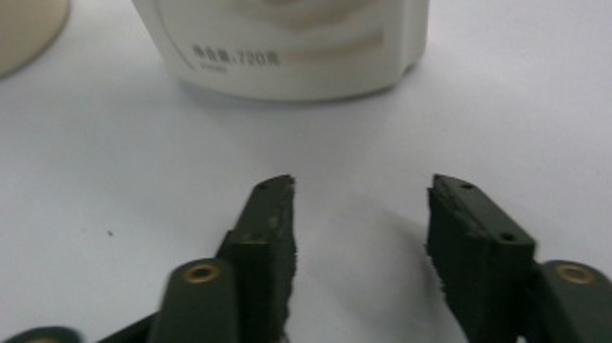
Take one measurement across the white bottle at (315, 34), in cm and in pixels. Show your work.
Real size ~ 9.4 cm
Edge pixels: (150, 34), (425, 34)
Size in pixels = 425 - 150 = 275 px
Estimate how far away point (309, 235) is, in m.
0.12
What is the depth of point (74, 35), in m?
0.17
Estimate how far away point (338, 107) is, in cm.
14.4
